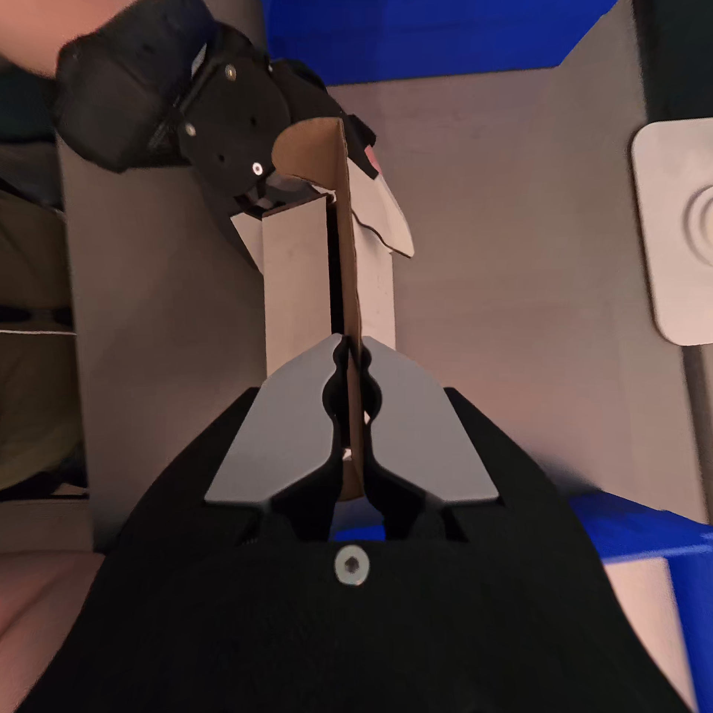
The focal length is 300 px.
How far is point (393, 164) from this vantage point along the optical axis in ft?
0.96

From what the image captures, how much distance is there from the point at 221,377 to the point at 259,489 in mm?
237

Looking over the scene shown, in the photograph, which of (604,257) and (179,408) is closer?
(179,408)

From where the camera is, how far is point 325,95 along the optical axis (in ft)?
0.52

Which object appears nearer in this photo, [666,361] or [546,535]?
[546,535]

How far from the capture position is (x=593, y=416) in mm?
293

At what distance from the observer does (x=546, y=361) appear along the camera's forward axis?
293mm

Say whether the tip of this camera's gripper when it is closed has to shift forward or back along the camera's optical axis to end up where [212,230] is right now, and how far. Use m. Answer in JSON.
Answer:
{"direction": "forward", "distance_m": 0.138}

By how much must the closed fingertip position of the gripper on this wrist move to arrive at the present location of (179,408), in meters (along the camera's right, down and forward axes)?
(-0.162, 0.055, 0.131)

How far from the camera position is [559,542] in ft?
0.19

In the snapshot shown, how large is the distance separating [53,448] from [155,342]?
0.22 m

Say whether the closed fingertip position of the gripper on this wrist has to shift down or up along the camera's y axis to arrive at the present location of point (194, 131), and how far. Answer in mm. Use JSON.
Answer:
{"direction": "up", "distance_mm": 125}

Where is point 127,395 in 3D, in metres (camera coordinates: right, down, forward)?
(-0.210, 0.036, 0.274)

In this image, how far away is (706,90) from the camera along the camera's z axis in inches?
12.18

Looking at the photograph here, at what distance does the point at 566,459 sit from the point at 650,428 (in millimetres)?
91

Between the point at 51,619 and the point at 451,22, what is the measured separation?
54.8 cm

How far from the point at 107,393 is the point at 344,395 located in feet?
0.84

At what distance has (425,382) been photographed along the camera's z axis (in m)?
0.10

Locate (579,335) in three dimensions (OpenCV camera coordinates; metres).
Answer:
(0.220, -0.020, 0.295)

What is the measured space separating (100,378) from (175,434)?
0.09m

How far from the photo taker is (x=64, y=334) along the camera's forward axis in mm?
315

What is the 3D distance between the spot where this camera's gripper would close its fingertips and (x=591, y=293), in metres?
0.28

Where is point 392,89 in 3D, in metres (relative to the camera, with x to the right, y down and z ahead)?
(0.036, -0.263, 0.295)

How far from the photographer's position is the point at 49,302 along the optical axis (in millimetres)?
308

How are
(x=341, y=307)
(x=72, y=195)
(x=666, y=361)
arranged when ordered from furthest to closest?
(x=666, y=361)
(x=72, y=195)
(x=341, y=307)

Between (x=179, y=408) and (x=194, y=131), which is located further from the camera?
(x=179, y=408)

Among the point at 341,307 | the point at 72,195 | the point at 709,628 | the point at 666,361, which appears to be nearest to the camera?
the point at 341,307
